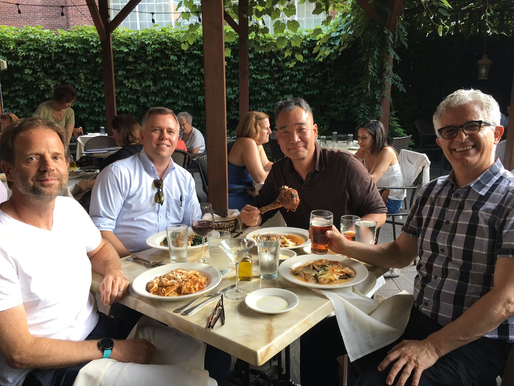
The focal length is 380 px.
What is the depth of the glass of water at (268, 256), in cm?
152.9
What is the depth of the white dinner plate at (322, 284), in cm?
162.7
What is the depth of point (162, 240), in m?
1.937
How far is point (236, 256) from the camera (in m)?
1.440
